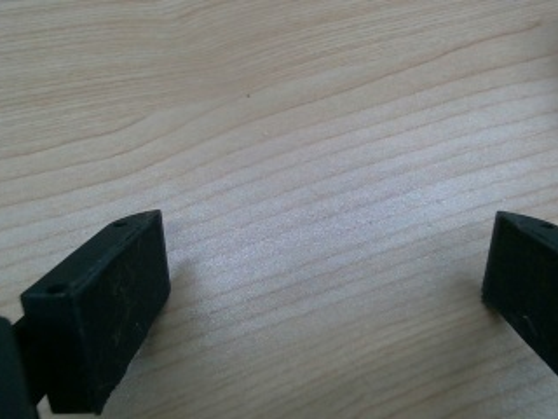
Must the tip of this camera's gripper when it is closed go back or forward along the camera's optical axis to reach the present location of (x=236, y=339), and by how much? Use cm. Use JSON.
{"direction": "back", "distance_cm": 1.7}

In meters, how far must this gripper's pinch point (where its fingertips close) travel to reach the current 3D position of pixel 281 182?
0.020

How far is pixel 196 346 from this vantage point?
0.095 metres

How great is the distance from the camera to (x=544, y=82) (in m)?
0.133

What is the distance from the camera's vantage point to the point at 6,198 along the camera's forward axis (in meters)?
0.116

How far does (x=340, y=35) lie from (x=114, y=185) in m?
0.100

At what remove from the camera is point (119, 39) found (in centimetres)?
14.8

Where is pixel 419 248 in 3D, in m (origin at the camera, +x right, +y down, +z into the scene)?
(0.040, 0.011, 0.105)

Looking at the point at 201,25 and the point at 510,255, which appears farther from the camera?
the point at 201,25

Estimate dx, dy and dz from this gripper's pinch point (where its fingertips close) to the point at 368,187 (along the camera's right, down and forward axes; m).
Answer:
(0.015, -0.014, 0.002)

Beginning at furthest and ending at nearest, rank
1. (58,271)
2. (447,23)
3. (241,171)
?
(447,23)
(241,171)
(58,271)

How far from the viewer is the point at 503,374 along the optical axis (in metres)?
0.090

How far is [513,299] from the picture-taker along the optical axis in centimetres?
7.7

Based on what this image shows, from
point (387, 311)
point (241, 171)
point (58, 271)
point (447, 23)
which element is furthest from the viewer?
point (447, 23)

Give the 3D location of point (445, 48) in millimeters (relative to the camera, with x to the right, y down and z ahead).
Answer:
(64, -62, 142)

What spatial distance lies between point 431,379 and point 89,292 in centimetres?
7.8

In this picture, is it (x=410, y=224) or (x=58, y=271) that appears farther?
(x=410, y=224)

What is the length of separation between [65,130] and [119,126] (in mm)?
18

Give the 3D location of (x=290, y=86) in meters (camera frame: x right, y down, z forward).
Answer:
(0.004, -0.044, 0.135)

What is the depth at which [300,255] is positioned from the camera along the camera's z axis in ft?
0.346

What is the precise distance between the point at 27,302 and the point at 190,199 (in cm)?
6.0

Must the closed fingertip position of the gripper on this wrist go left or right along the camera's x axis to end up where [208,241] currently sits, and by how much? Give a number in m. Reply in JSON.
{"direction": "left", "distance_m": 0.033}

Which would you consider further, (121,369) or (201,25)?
(201,25)

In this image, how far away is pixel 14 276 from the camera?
105mm

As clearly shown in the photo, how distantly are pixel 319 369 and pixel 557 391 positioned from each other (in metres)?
0.057

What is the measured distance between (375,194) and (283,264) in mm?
35

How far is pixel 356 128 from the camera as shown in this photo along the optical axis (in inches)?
4.94
